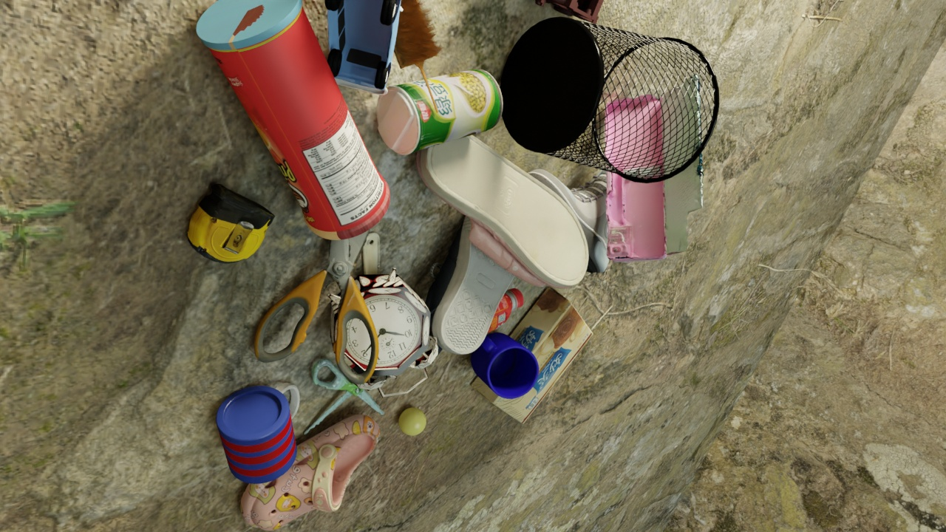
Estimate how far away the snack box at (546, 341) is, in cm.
114.5
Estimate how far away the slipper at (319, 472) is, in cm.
85.1
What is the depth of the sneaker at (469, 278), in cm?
86.1
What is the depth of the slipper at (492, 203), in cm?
80.6
